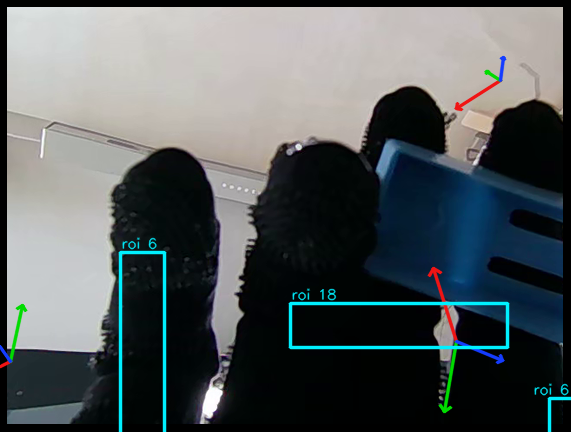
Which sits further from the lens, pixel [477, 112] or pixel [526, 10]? Pixel [477, 112]
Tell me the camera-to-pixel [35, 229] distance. 797 mm
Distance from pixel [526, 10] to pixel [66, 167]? 682 mm
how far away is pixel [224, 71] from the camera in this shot 645 mm
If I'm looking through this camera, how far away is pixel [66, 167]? 730 mm
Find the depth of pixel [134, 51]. 624 mm
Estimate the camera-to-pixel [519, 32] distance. 620 mm
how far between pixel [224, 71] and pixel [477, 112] 382 mm
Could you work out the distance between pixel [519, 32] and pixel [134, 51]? 518 mm
